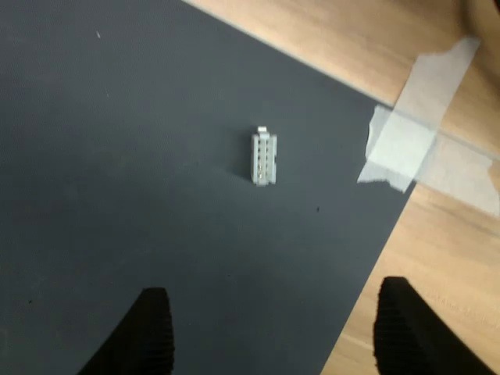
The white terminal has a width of 0.013 m.
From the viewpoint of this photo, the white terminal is 0.249 m away.
